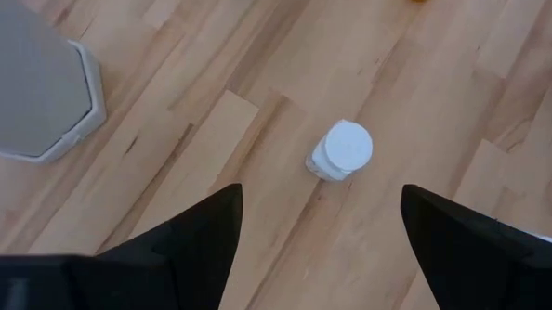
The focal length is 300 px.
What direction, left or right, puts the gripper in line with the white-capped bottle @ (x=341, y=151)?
right
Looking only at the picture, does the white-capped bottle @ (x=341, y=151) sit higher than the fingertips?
yes
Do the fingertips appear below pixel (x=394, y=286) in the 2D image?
no
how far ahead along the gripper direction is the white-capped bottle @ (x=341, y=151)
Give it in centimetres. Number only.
12.8
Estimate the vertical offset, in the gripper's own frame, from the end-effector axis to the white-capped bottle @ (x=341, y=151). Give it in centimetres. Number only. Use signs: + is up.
-2.9
